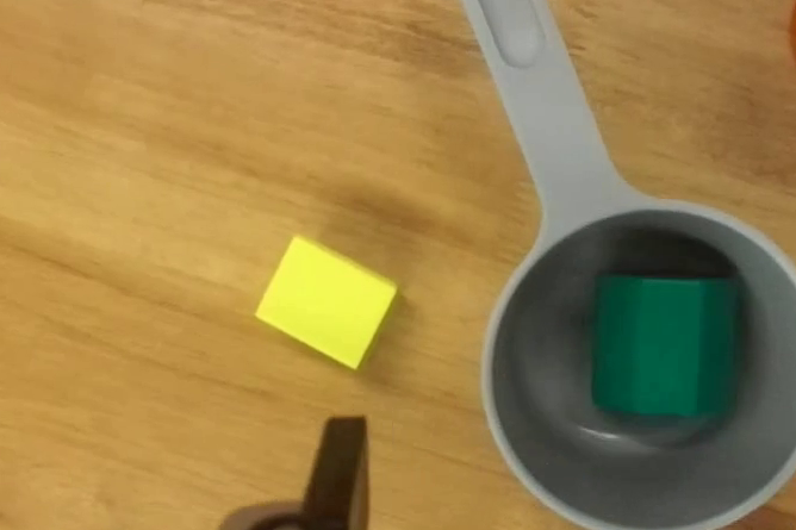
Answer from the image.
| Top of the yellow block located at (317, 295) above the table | 2.9 cm |
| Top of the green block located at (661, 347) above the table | 4.1 cm |
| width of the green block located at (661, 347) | 3.9 cm |
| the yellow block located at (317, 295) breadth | 3.4 cm |
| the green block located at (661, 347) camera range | 23.5 cm |
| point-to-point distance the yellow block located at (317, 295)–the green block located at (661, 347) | 9.8 cm |
